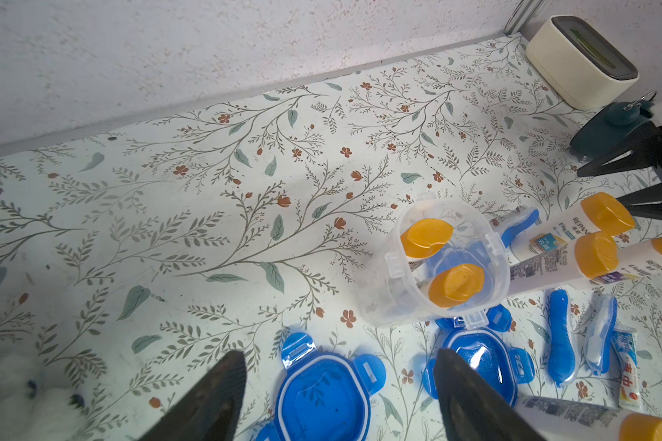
> Please report the distance between the fingertips and the bottle at (599,214). Report lengths in centimetres.
30.8
> Please report the distance between the fingertips and the blue lid at (328,388). Report lengths in centimetres.
17.5
